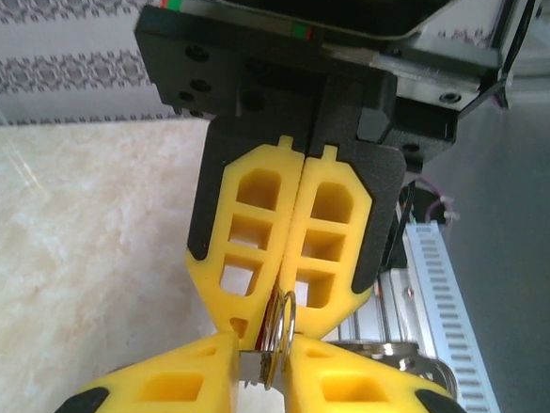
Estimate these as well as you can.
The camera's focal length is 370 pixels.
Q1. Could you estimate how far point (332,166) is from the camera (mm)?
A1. 101 mm

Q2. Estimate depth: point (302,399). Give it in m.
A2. 0.06 m

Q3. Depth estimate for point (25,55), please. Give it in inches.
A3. 28 in

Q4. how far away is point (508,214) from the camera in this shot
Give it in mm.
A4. 467 mm

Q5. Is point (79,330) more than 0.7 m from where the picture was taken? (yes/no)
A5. no

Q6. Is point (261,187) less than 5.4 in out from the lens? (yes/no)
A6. yes

